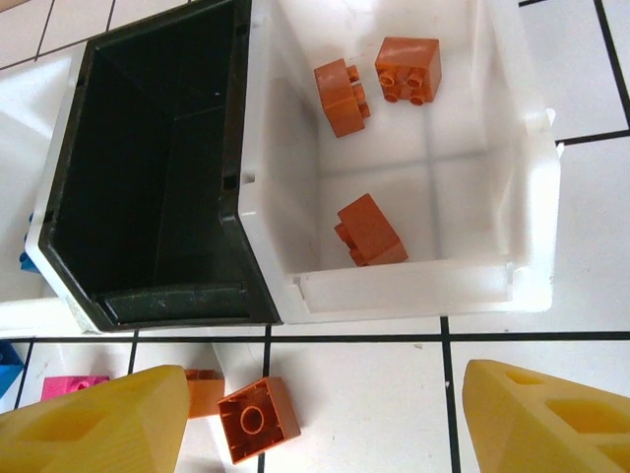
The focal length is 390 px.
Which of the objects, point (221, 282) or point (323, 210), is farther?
point (323, 210)

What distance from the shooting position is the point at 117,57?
0.246 m

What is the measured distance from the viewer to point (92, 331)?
237 millimetres

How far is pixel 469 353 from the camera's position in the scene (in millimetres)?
190

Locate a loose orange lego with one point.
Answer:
[258,419]

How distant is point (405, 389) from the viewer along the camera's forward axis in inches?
7.67

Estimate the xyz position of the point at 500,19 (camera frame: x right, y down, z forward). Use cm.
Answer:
(7.5, -9.0, 15.6)

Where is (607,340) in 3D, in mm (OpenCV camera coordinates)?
(131, 45, 172)

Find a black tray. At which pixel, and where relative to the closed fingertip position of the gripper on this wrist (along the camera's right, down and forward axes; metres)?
(157, 177), offset (-0.113, -0.079, 0.180)

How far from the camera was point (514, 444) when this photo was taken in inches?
2.76

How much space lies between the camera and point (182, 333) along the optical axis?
0.250m

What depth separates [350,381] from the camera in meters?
0.205

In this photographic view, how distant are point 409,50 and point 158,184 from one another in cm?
18.5

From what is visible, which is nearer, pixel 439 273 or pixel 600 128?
pixel 439 273

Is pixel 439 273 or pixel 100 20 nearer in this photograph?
pixel 439 273

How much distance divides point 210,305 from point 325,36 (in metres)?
0.171

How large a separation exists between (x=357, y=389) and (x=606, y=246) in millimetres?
140

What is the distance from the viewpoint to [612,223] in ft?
0.609

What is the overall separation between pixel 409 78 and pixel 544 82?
0.256 ft
